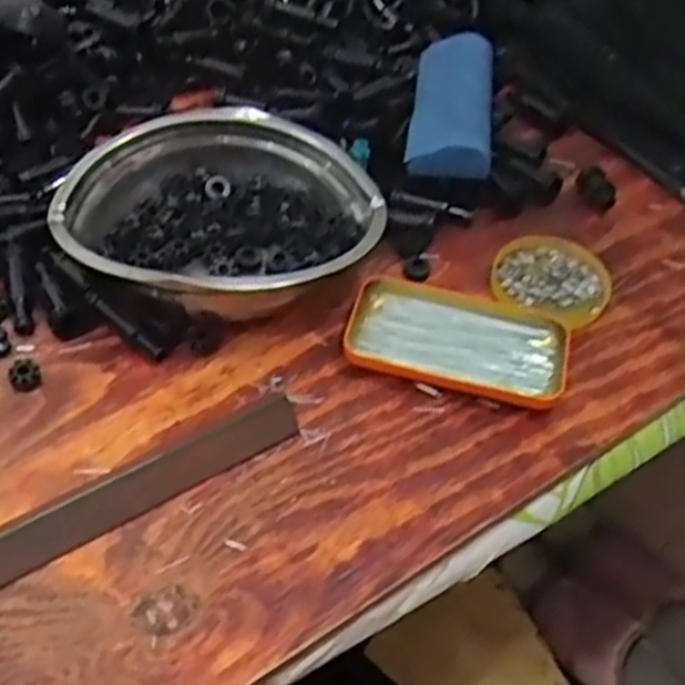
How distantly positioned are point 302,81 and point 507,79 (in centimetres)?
21.1

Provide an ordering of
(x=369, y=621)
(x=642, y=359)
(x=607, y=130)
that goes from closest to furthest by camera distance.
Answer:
1. (x=369, y=621)
2. (x=642, y=359)
3. (x=607, y=130)

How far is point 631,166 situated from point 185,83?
39.8cm

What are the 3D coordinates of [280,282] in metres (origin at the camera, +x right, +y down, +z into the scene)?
(-0.040, -0.039, 0.550)

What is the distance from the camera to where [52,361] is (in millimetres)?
555

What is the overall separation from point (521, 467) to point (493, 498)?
0.102ft

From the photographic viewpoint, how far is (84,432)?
20.49 inches

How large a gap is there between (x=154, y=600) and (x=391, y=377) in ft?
0.678

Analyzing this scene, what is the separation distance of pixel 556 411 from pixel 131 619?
0.295 meters

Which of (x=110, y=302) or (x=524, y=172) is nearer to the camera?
(x=110, y=302)

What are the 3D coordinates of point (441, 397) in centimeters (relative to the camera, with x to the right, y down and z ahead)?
(6.5, 3.6, 56.0)

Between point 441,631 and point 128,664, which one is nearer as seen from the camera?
point 128,664

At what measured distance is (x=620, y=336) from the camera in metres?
0.607

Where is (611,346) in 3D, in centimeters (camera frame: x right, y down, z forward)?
(18.8, 0.3, 60.2)

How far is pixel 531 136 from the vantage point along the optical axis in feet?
2.486

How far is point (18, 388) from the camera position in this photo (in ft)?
1.753

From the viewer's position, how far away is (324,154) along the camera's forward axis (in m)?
0.626

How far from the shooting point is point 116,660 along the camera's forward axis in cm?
43.0

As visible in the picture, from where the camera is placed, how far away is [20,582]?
1.504ft

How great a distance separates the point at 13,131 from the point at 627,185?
1.664 ft

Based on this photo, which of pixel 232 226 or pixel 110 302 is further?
pixel 232 226

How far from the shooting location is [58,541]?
1.563 ft

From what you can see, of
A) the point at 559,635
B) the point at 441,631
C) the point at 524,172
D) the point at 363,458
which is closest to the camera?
the point at 363,458
